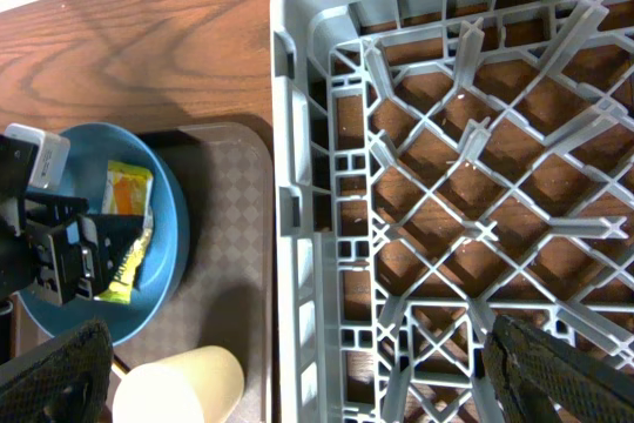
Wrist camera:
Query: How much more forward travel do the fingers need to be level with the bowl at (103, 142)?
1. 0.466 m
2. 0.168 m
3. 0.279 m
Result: 3
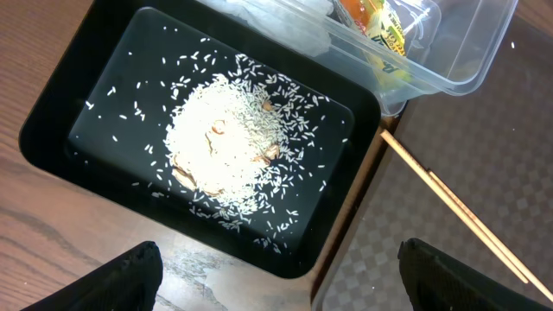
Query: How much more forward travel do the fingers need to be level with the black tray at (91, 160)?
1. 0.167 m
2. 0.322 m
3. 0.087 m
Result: 1
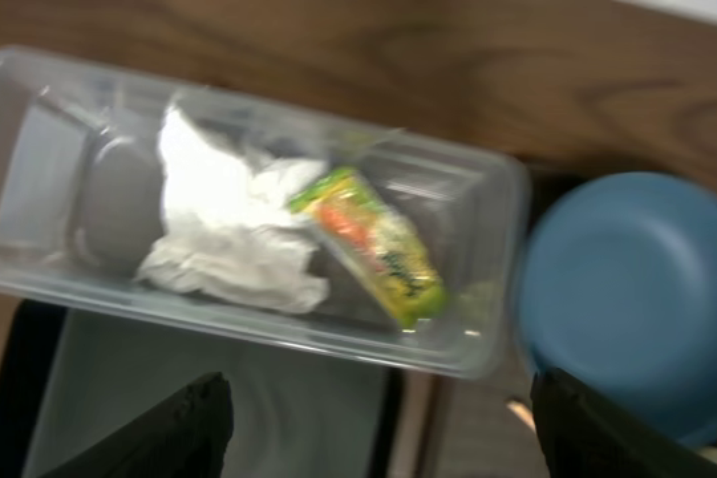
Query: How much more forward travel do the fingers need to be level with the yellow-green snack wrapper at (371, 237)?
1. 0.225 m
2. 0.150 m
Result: 1
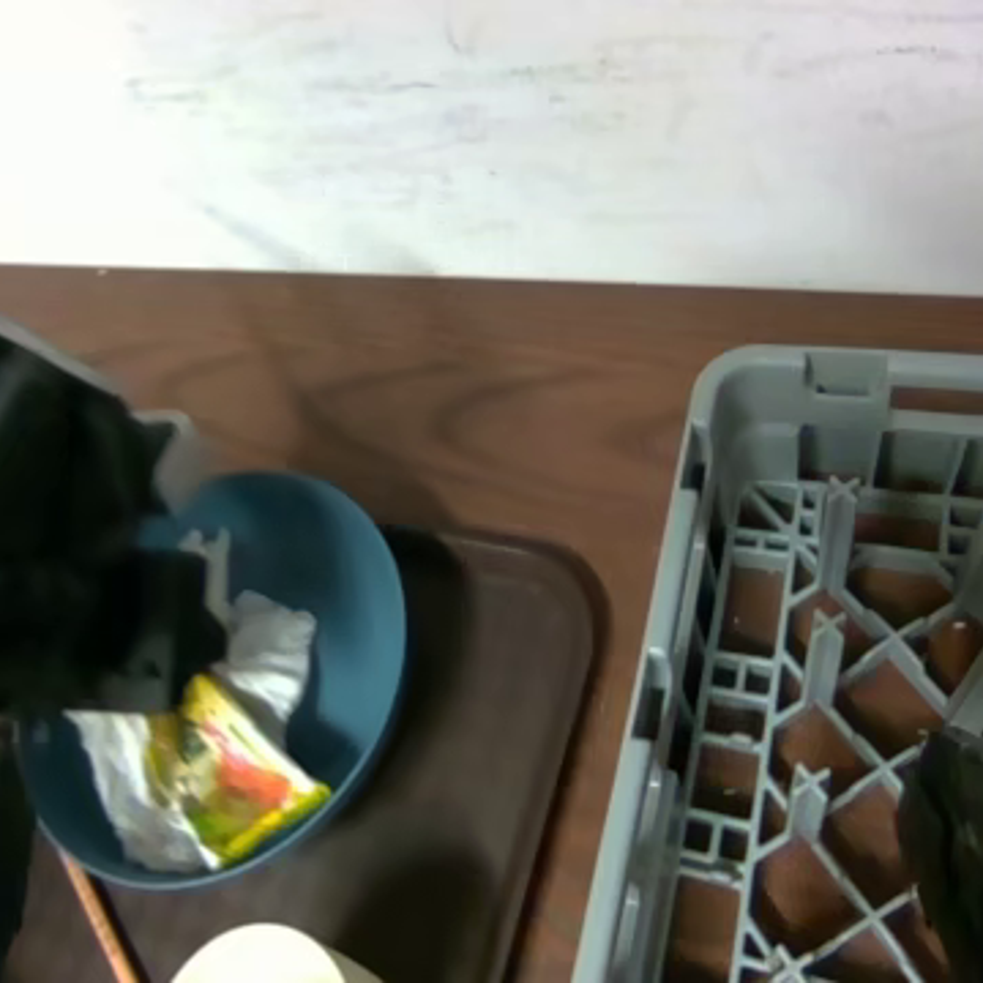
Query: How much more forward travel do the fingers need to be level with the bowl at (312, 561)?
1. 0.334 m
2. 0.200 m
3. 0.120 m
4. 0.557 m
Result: 1
